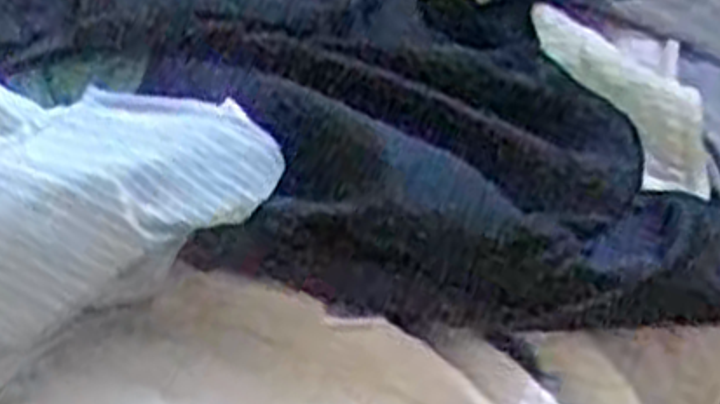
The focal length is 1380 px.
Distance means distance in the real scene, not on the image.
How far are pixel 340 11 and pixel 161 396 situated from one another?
9.54 inches

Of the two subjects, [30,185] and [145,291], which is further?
[145,291]

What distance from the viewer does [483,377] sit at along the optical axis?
637 mm

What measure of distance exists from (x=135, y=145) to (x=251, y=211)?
0.06 m

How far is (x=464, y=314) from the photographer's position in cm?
65.8

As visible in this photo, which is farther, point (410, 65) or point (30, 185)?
point (410, 65)

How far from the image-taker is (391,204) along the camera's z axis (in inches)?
26.15

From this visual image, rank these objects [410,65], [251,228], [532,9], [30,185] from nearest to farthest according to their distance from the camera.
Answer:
[30,185], [251,228], [410,65], [532,9]

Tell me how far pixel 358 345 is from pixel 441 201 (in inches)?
3.22

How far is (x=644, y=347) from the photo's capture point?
64.9 centimetres

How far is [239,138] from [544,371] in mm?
180

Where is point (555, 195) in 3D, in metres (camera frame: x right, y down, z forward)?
(0.096, -0.003, 0.688)

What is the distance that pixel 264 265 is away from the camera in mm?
672

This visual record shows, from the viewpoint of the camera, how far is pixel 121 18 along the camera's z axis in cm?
75.6

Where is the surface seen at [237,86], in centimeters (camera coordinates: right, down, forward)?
(-6.4, -6.1, 72.2)

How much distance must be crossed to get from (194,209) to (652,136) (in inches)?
11.72

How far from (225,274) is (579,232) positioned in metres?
0.17

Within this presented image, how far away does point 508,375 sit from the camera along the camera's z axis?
2.095ft

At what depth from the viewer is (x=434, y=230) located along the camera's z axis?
670 millimetres

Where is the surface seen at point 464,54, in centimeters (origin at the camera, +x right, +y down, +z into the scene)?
(5.7, -8.0, 75.5)

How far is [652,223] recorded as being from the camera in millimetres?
683

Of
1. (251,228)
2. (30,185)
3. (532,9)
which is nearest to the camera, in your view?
(30,185)

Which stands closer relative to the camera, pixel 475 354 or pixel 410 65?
pixel 475 354
